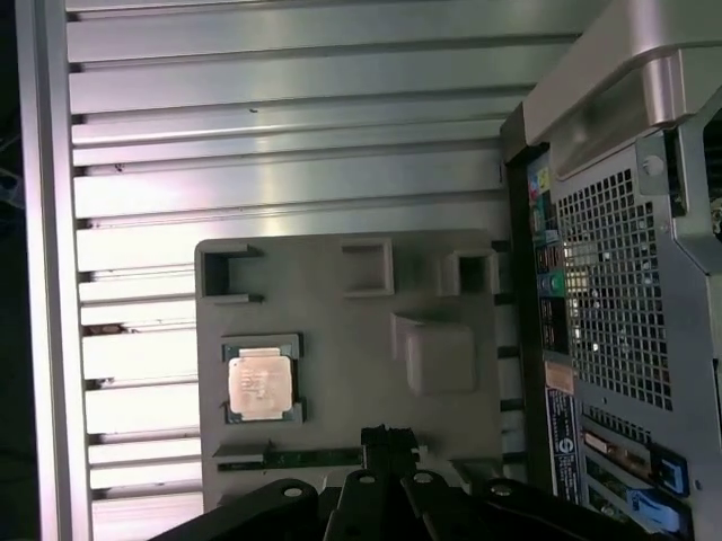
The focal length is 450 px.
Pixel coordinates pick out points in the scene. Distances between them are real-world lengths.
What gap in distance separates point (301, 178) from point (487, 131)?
0.479 ft

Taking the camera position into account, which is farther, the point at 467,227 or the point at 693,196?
the point at 467,227

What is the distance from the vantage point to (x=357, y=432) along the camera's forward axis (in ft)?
1.05

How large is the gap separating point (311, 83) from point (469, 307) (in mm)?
206

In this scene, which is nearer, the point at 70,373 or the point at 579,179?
the point at 579,179

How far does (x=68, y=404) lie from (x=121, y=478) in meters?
0.07

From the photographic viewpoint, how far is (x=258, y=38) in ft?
1.11

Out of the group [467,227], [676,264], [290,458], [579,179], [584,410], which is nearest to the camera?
[676,264]

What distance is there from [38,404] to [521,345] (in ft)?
1.16

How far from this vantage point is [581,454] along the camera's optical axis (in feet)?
1.01

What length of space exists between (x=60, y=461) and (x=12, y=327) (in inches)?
40.49

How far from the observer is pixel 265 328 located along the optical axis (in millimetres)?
323

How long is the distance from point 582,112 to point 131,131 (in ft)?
1.01

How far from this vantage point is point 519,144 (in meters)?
0.29

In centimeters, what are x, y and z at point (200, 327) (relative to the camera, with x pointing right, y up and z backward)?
(-11.6, -3.7, -32.2)

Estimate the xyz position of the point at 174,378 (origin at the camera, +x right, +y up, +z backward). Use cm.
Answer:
(-13.7, -7.5, -32.6)

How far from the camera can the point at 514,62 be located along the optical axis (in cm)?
34.0

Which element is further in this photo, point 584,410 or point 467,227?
point 467,227

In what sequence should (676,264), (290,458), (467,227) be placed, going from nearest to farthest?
(676,264), (290,458), (467,227)

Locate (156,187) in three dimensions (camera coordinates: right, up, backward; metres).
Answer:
(-0.153, 0.066, -0.332)

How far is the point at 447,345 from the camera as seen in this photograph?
187 mm

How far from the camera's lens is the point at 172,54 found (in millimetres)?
336

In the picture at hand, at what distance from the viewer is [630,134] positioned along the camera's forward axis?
0.20 meters
